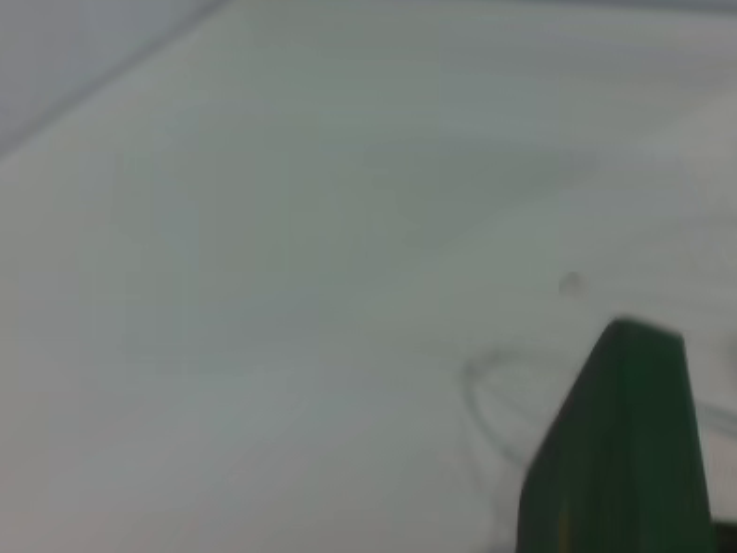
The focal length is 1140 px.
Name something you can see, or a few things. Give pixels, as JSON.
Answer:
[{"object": "lid", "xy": [619, 514]}]

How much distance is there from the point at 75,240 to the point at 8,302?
0.052 meters

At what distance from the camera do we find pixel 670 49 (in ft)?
2.228

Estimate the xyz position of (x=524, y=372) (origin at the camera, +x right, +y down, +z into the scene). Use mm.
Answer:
(53, 32, 393)

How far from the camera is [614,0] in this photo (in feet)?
2.461

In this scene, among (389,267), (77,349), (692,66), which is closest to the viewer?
(77,349)

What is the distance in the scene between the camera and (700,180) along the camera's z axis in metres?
0.524

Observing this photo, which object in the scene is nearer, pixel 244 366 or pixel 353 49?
pixel 244 366

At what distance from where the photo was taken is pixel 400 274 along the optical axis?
0.448 meters

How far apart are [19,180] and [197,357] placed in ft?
0.557

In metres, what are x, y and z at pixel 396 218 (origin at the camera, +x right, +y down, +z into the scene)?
(0.012, -0.025, 0.489)

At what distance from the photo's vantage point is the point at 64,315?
417 mm

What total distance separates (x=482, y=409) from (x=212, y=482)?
91 millimetres

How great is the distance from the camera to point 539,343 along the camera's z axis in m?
0.408

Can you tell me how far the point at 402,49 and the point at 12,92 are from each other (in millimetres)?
241

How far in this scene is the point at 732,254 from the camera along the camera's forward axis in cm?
46.5

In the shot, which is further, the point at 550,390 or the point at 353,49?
the point at 353,49

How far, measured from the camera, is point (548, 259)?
46.0 centimetres
